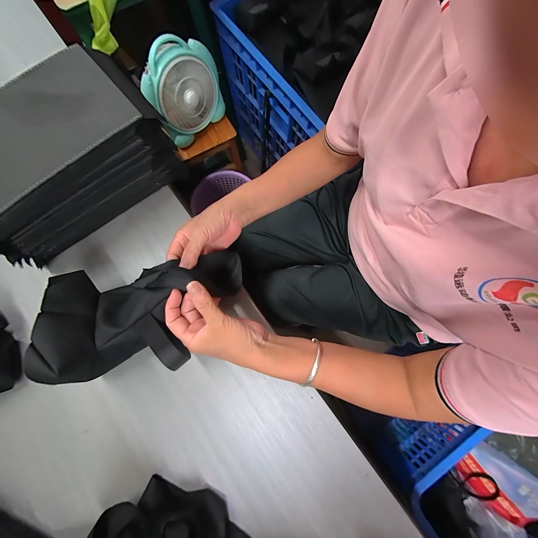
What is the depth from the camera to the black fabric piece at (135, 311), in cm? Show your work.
Edges: (34, 322), (237, 293)
Physical size across the line of sight ≈ 28.1 cm
Size in the image = sqrt((237 - 34)^2 + (322 - 293)^2) = 205 px
Focal length ≈ 230 px
Depth = focal length * physical size / size in the image = 230 * 28.1 / 205 = 31.5 cm
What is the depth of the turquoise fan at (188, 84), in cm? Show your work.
Edges: (158, 36), (214, 123)
Physical size across the line of sight ≈ 30.9 cm
Size in the image = sqrt((214 - 158)^2 + (123 - 36)^2) = 103 px
Depth = focal length * physical size / size in the image = 230 * 30.9 / 103 = 69.0 cm
